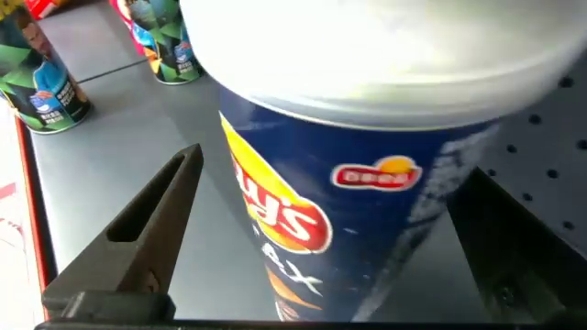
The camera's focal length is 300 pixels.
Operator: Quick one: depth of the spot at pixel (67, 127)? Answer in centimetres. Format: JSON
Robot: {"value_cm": 33.1}
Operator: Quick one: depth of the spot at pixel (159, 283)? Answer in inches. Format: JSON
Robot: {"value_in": 3.4}
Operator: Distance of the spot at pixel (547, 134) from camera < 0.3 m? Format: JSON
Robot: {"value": true}
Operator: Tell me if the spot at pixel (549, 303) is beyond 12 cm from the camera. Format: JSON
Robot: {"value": false}
